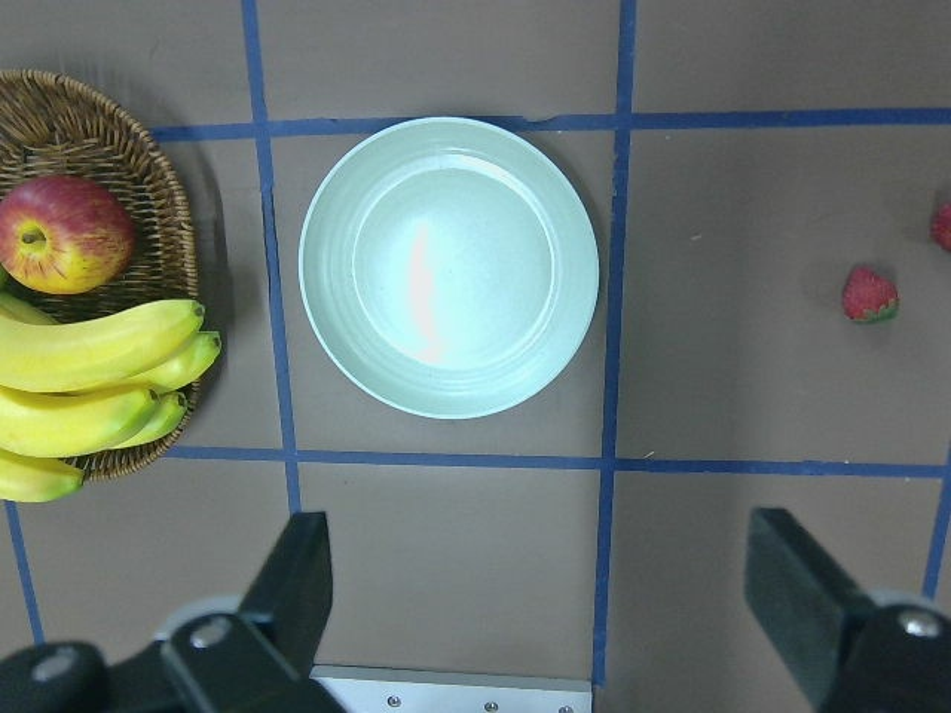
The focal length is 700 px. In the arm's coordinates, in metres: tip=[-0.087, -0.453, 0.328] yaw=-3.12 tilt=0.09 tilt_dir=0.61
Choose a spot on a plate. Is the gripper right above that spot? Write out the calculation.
Plate: pixel (448, 266)
Spot straight below the gripper: (549, 292)
Error right in the image: about -0.069 m
Error up in the image: about 0.017 m
Image right, in the arm's axes = (cos(yaw), sin(yaw)) = (cos(-3.12), sin(-3.12)) = (-1.000, -0.022)
Image up, in the arm's axes = (-sin(yaw), cos(yaw)) = (0.022, -1.000)
Move = error right * image right + error up * image up = -0.069 * (-1.000, -0.022) + 0.017 * (0.022, -1.000) = (0.069, -0.015) m
Goal = tip + move = (-0.087, -0.453) + (0.069, -0.015) = (-0.018, -0.468) m
Length of the move = sqrt(0.069^2 + (-0.015)^2) = 0.071 m
Lined up (within 0.02 m)? 0.071 >= 0.02, so no
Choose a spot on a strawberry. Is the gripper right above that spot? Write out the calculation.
Strawberry: pixel (870, 297)
Spot straight below the gripper: (549, 292)
Error right in the image: about 0.200 m
Error up in the image: about -0.001 m
Image right, in the arm's axes = (cos(yaw), sin(yaw)) = (cos(-3.12), sin(-3.12)) = (-1.000, -0.022)
Image up, in the arm's axes = (-sin(yaw), cos(yaw)) = (0.022, -1.000)
Move = error right * image right + error up * image up = 0.200 * (-1.000, -0.022) + (-0.001) * (0.022, -1.000) = (-0.200, -0.003) m
Goal = tip + move = (-0.087, -0.453) + (-0.200, -0.003) = (-0.287, -0.456) m
Length of the move = sqrt((-0.200)^2 + (-0.003)^2) = 0.200 m
Lined up (within 0.02 m)? 0.200 >= 0.02, so no
